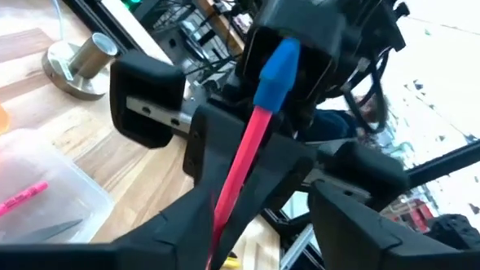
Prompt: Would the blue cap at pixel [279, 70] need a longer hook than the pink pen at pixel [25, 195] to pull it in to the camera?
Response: no

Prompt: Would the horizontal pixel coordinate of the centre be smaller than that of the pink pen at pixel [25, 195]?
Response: no

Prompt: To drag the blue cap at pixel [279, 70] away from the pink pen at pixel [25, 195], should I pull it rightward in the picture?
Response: yes

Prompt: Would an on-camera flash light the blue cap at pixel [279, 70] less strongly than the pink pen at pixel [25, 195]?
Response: no

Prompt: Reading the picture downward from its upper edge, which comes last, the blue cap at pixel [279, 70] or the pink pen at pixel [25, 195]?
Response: the pink pen

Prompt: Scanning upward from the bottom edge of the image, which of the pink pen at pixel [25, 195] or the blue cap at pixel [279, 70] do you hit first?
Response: the pink pen

